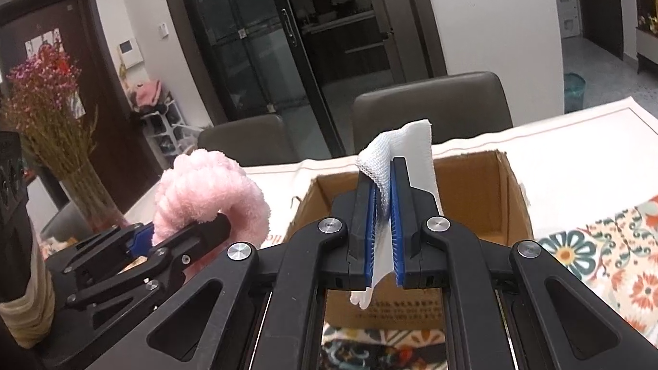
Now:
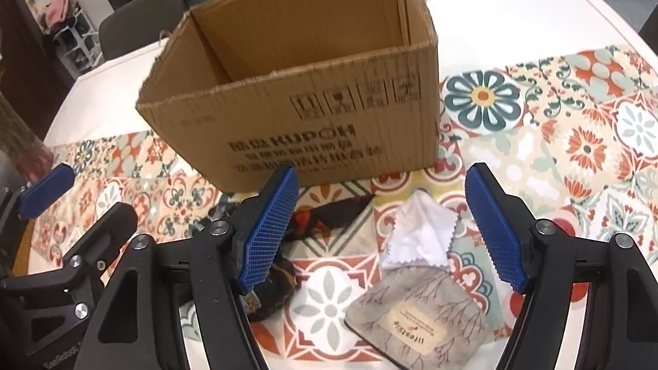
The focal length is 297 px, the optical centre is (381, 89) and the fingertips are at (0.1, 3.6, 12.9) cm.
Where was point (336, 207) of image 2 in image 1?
[434, 348]
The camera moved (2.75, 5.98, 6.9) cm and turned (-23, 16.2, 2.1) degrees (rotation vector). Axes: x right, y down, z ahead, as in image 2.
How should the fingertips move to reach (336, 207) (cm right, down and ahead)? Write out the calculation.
Same point in image 1: (434, 348)
Lens distortion: too large to triangulate
Depth by eye ≈ 24.7 cm
Right of the camera ≈ -4.0 cm
Down from the camera ≈ 10.5 cm
Offset = (right, down, depth) − fingertips = (-4.0, 10.5, 24.7) − (0.1, 3.6, 12.9) = (-4.1, 6.9, 11.8) cm
Between the fingers? no
